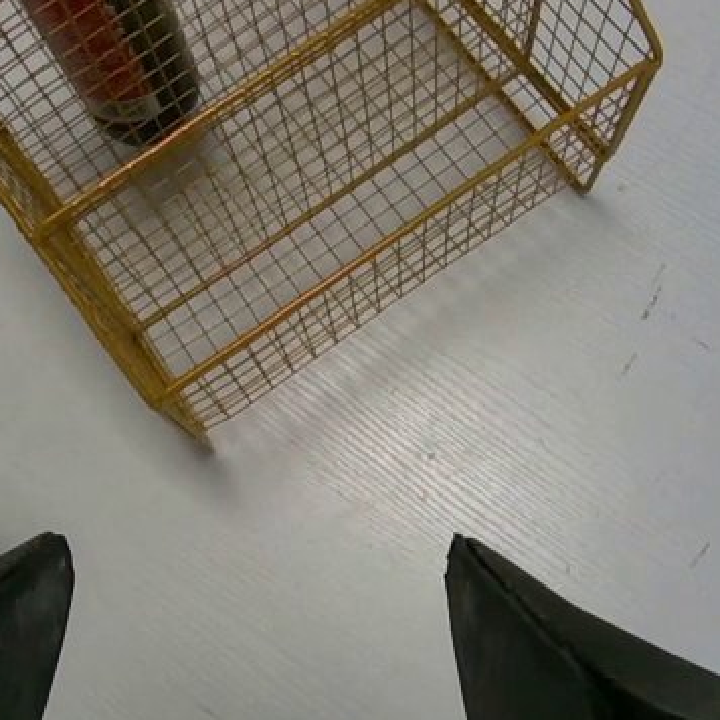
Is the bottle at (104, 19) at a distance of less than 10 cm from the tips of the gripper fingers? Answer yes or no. no
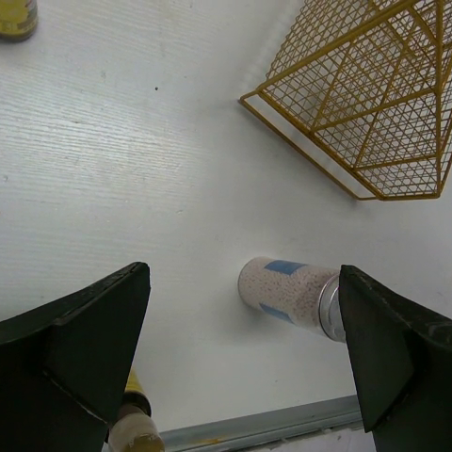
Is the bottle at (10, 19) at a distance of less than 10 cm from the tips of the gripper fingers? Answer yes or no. no
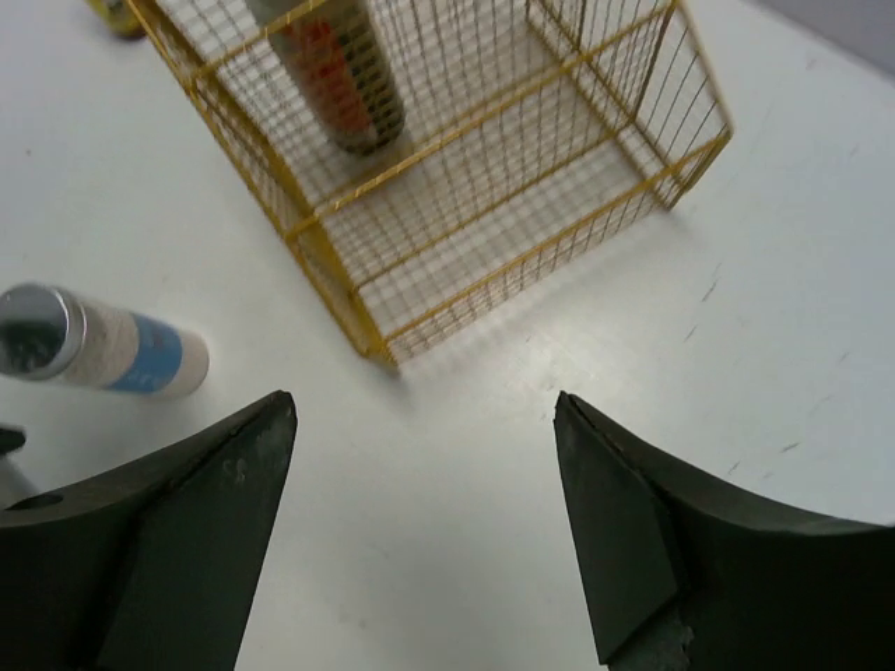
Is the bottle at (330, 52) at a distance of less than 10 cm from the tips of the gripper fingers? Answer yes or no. no
